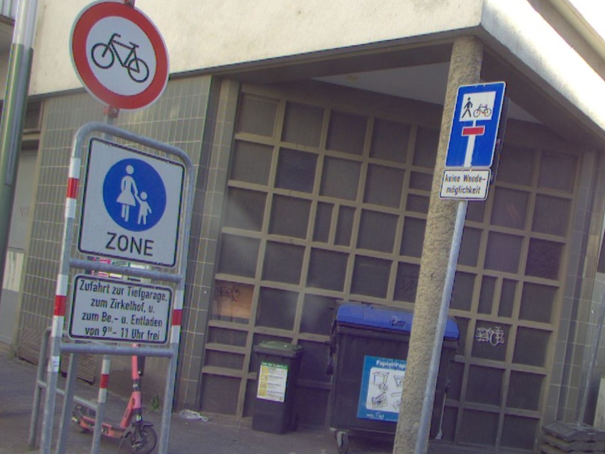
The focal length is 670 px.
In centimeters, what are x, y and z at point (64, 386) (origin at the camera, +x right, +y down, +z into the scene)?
(-288, 188, 841)

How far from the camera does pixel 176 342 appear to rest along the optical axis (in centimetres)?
390

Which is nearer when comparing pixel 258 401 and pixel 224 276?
pixel 258 401

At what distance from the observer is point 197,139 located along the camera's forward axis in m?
7.73

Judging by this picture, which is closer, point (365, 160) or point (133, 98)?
point (133, 98)

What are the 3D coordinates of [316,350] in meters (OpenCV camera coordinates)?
(0.16, 1.35, 7.54)

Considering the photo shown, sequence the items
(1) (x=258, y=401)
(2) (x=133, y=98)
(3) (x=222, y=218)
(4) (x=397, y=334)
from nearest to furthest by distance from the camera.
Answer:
(2) (x=133, y=98), (4) (x=397, y=334), (1) (x=258, y=401), (3) (x=222, y=218)

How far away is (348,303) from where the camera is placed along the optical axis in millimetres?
6796

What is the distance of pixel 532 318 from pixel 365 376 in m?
2.41

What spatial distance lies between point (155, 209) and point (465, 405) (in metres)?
4.92

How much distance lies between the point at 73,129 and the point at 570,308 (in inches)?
272

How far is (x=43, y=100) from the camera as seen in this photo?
10496 mm

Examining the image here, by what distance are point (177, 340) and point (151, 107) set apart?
1.37 metres

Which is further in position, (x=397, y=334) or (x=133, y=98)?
(x=397, y=334)

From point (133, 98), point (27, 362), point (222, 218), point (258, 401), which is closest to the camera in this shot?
point (133, 98)

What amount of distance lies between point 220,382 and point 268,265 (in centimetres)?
137

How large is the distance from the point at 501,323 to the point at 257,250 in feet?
9.53

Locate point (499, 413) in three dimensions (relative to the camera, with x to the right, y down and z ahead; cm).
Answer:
(228, 208, 744)

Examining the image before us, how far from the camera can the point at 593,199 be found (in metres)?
7.66

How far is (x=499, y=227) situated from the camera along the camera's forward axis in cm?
769

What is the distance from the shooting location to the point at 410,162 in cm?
766

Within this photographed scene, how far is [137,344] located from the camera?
369 cm

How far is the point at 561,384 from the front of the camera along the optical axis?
744 cm
